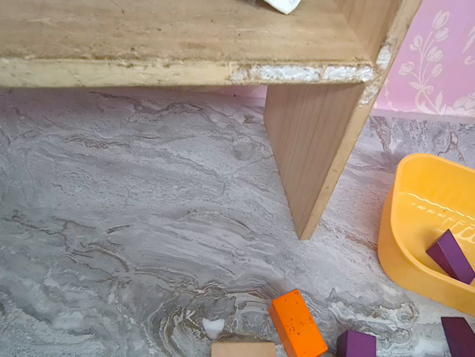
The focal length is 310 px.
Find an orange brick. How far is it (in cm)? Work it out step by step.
Pixel: (297, 327)
Endpoints: (280, 337), (314, 320)
Apparent span = sqrt((314 - 280)**2 + (337 - 320)**2) = 38 px
Real span ~ 3.5 cm
Depth = focal length * real span / apparent span = 310 * 3.5 / 38 = 28.6 cm
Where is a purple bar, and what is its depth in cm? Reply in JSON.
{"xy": [467, 351], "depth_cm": 31.3}
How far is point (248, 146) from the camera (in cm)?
43.2
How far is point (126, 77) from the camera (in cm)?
15.7
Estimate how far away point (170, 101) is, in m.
0.452
